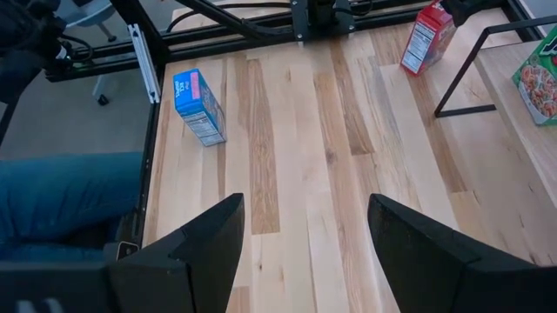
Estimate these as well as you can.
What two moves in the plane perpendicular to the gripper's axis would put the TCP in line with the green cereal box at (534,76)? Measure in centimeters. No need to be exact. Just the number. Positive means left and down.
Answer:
-26, -3
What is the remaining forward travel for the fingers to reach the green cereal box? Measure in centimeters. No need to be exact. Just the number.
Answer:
22
